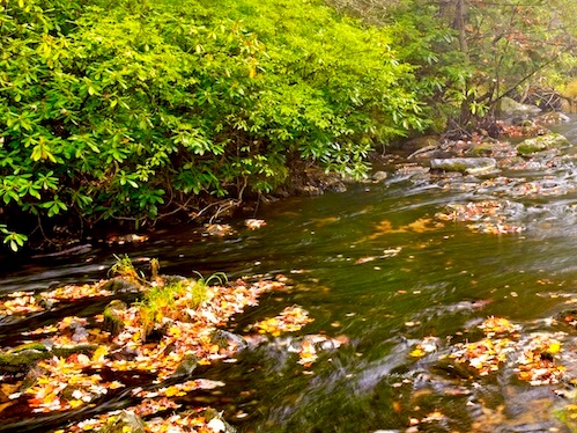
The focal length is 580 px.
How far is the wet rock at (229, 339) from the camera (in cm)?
593.0
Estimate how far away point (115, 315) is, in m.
6.160
